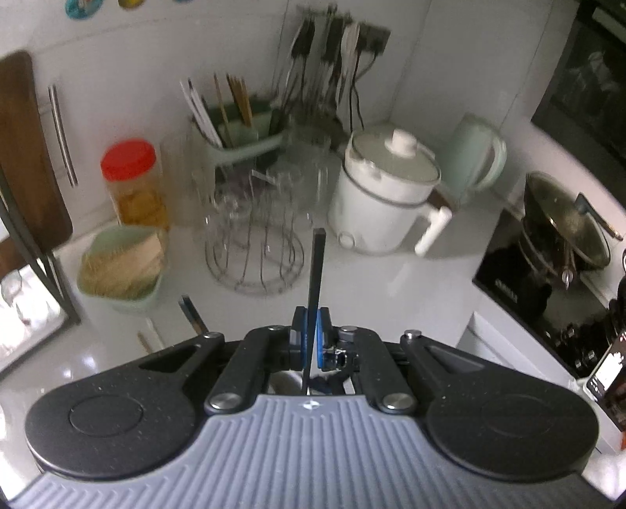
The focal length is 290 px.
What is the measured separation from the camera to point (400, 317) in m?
0.482

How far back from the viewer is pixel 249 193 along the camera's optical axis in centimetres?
41.7

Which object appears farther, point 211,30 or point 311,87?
point 311,87

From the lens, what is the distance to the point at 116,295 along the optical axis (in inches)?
13.72

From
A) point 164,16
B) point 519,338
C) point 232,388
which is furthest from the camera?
point 519,338

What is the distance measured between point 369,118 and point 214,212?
29.47 inches

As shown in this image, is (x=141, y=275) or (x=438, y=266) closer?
(x=141, y=275)

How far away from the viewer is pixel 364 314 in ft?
1.554

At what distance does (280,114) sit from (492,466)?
612 millimetres

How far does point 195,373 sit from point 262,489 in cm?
4.2

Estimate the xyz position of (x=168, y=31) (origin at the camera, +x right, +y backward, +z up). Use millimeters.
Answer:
(-225, -323, 338)

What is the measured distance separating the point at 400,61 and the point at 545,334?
94.9cm

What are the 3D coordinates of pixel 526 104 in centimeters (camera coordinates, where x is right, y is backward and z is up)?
(69.8, -67.9, 46.4)

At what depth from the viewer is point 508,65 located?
652 millimetres

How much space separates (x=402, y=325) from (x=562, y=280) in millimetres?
464

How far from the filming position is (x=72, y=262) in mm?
400

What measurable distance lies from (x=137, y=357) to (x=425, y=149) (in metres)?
0.617

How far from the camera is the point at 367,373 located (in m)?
0.072

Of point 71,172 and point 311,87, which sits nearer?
point 71,172

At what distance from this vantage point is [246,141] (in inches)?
19.74

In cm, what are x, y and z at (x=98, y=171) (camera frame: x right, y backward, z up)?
(-36.7, -39.3, 13.0)

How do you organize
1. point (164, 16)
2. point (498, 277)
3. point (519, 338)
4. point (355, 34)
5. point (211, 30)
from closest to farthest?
point (164, 16) → point (211, 30) → point (355, 34) → point (519, 338) → point (498, 277)

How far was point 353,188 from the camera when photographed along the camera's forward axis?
487 millimetres
